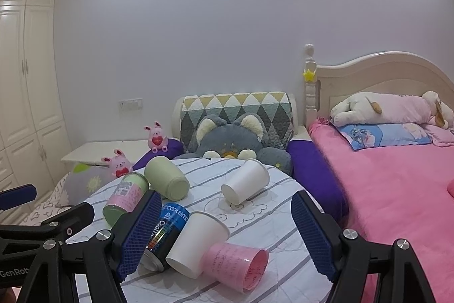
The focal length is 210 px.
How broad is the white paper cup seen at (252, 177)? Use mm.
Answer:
61
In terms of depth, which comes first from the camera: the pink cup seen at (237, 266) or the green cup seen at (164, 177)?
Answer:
pink cup
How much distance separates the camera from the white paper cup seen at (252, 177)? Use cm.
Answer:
41.2
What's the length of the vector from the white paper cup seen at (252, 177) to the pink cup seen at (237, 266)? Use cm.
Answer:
21.6
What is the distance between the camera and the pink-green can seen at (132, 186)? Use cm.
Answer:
39.5
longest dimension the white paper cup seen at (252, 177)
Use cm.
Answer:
10.4
